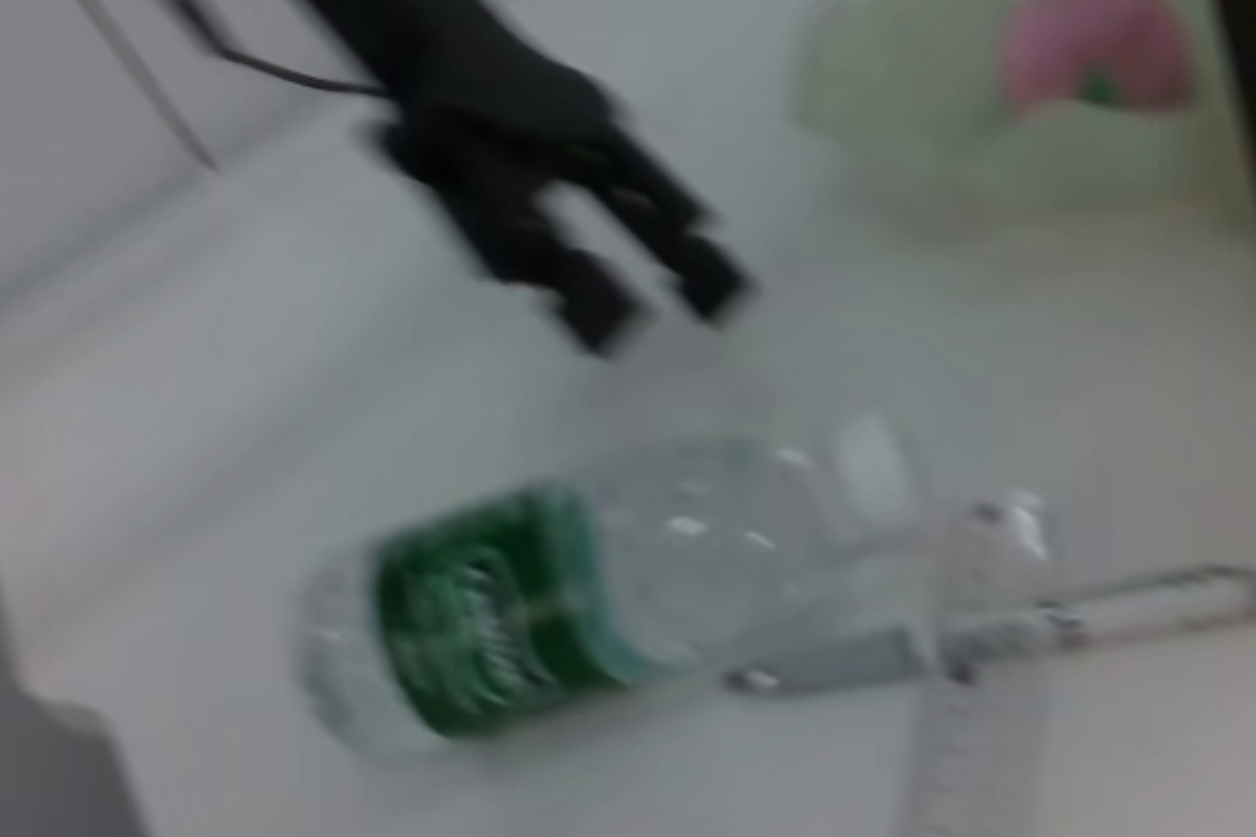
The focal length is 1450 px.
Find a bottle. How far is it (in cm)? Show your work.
Pixel: (629, 571)
Edges: (299, 673), (880, 492)
Size in pixels = √((880 - 299)² + (673 - 492)²) = 609 px
Real size ≈ 17.4 cm
Distance = focal length · real size / size in pixels = 1450 · 17.4 / 609 = 41.4 cm
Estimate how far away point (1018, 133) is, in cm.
46.7
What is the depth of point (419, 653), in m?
0.391
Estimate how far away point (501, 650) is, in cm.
38.6
